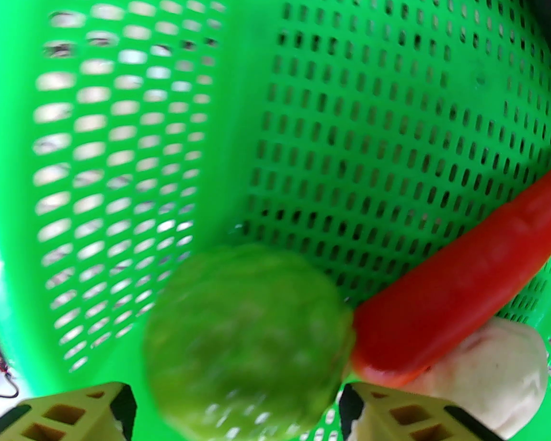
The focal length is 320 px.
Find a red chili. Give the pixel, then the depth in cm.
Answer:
(456, 292), 10.2 cm

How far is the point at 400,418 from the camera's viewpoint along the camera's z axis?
0.227 ft

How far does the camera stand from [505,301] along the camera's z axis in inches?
3.86

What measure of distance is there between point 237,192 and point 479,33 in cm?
13.0

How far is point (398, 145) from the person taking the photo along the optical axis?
11.8cm

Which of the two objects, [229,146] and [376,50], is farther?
[229,146]

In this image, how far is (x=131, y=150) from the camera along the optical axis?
0.08m

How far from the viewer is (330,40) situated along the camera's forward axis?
0.360 ft

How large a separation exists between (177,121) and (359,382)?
99mm

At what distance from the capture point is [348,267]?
0.14 meters

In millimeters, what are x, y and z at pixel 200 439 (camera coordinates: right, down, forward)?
(-21, 66, 78)

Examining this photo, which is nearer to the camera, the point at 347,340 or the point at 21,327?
the point at 21,327

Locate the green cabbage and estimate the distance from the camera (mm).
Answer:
(246, 345), 83 mm

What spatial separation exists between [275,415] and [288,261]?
1.97 inches

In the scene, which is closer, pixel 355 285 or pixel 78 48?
pixel 78 48

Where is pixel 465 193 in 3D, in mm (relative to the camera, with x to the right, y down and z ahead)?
(82, -11, 118)

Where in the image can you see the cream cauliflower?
(495, 374)

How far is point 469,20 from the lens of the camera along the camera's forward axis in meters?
0.09

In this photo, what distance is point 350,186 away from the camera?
12.6cm

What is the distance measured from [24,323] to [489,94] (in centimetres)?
18.1
